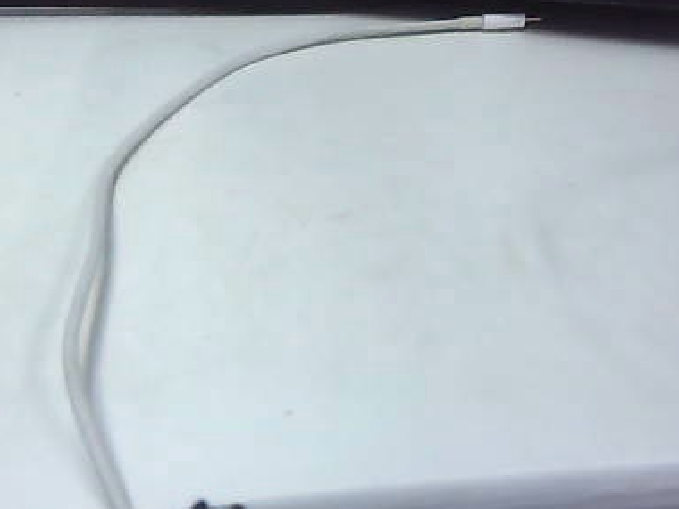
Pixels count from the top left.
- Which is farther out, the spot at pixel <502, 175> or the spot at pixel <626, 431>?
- the spot at pixel <502, 175>
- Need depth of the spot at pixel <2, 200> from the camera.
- 24.7 cm
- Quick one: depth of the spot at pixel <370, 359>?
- 20.7 cm
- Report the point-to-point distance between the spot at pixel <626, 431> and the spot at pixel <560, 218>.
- 7.7 cm
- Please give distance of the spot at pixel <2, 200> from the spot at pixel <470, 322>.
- 14.6 cm
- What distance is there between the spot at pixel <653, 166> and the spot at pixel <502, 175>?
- 5.1 cm
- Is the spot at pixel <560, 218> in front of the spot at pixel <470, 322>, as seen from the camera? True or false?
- false
